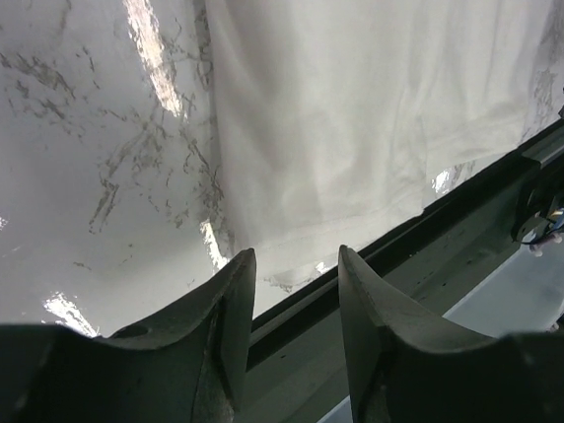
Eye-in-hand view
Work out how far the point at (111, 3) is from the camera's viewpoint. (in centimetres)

10.5

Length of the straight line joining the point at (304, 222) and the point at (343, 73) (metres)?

0.064

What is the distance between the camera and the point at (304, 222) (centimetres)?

16.9

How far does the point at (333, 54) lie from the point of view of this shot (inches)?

5.3

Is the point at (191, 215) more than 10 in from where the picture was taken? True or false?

False.

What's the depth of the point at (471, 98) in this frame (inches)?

8.9

